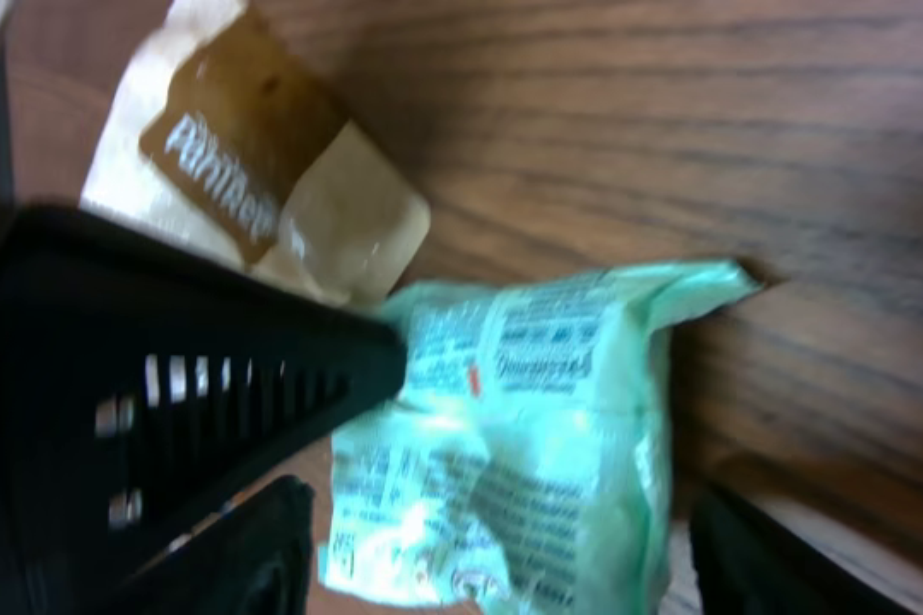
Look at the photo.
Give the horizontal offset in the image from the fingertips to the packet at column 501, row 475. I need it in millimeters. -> 2 mm to the left
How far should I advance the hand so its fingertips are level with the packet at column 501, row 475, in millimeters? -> 16 mm
